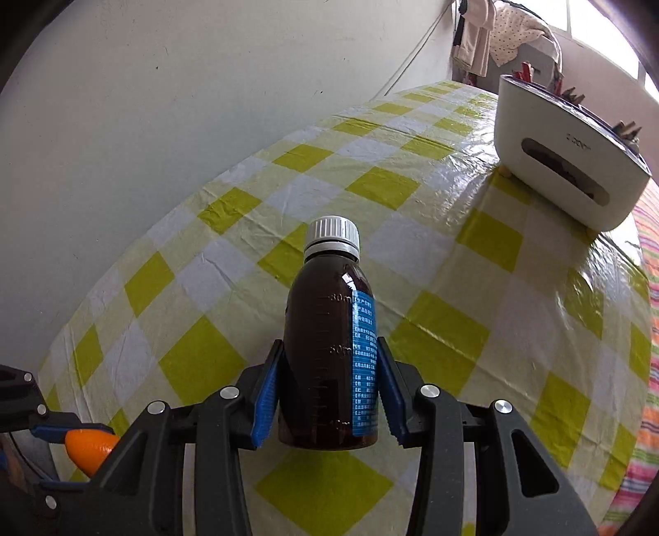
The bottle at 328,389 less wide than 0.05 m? Yes.
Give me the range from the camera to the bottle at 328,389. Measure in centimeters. 8.8 cm.
